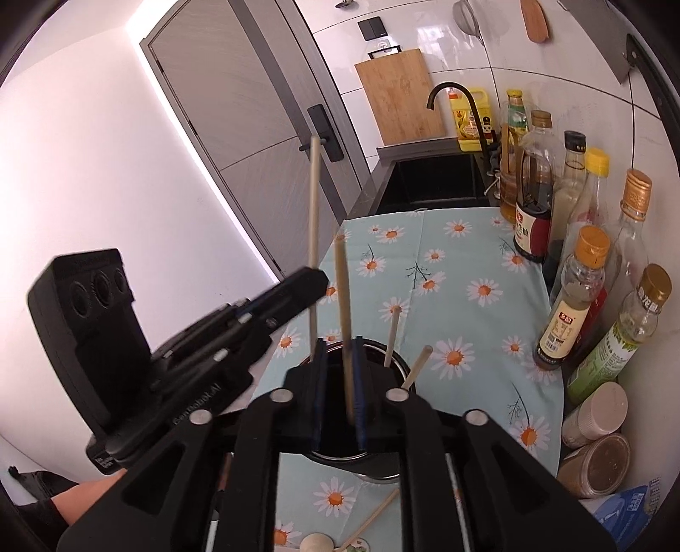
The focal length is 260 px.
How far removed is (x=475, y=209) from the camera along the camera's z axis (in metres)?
0.538

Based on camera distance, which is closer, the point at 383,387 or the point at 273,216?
the point at 383,387

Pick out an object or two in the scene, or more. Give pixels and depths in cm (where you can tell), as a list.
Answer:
- daisy-print cloth (463, 272): 42.5 cm
- wooden spoon (317, 544)
- chopstick (342, 306)

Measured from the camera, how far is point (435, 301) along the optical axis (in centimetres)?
40.7

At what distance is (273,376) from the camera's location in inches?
16.46

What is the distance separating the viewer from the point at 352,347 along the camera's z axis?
114 mm

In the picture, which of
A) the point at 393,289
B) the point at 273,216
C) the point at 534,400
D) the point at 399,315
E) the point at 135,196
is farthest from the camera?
the point at 273,216

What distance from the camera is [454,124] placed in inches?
30.61

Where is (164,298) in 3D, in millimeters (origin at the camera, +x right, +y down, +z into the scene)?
(-937, 90, 1191)

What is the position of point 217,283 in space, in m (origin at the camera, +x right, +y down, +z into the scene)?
(-0.747, 0.010, 1.513)

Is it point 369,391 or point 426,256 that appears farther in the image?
point 426,256

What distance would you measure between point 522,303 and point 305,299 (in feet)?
1.191

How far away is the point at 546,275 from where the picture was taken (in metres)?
0.325

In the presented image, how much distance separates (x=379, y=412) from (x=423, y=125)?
102.6 centimetres

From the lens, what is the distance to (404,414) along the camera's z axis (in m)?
0.070

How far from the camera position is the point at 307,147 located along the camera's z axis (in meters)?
1.063

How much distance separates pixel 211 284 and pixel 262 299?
1522mm

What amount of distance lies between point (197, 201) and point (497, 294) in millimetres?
1549
